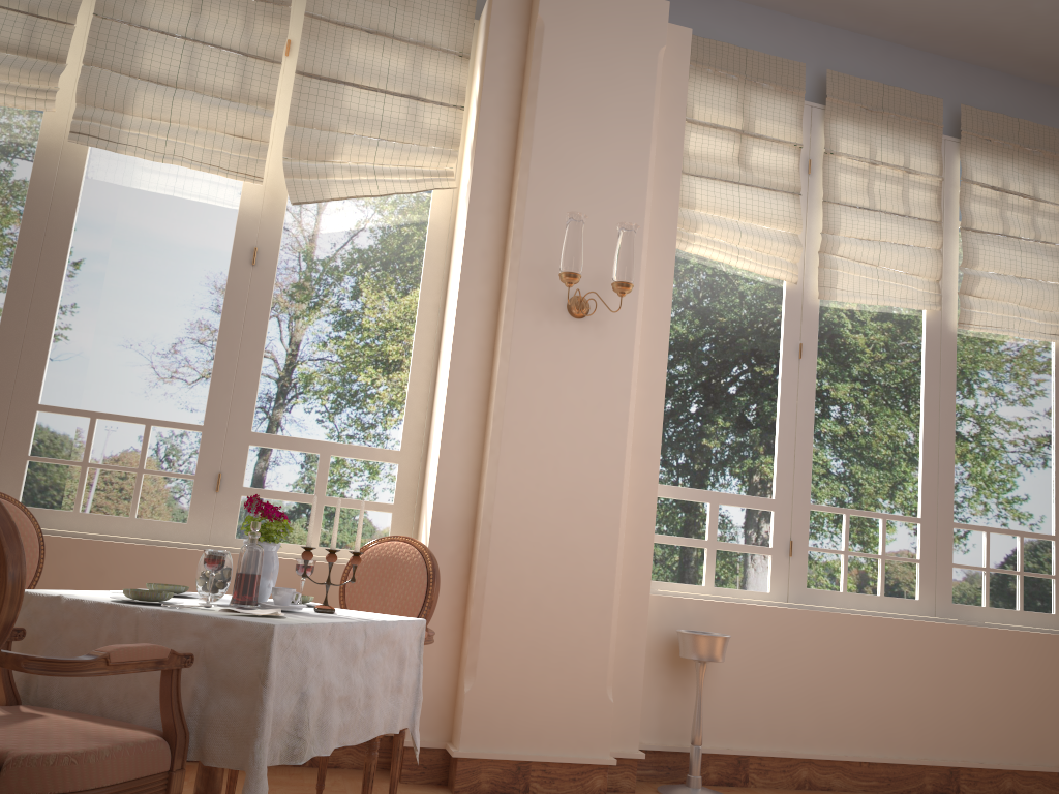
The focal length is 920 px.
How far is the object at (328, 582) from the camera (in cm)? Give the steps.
Edge pixels: (331, 548), (331, 613)
True span ≈ 18.3 cm
Apparent span = 613 - 548 = 65 px
Depth = focal length × true span / apparent span = 920 × 18.3 / 65 = 259.0 cm
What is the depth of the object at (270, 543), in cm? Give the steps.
Edge pixels: (247, 497), (269, 597)
True span ≈ 28.5 cm
Apparent span = √((269 - 247)² + (597 - 497)²) = 102 px
Depth = focal length × true span / apparent span = 920 × 28.5 / 102 = 257.1 cm
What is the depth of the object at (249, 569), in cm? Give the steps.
Edge pixels: (254, 520), (244, 606)
True span ≈ 22.7 cm
Apparent span = √((254 - 244)² + (606 - 520)²) = 87 px
Depth = focal length × true span / apparent span = 920 × 22.7 / 87 = 240.0 cm
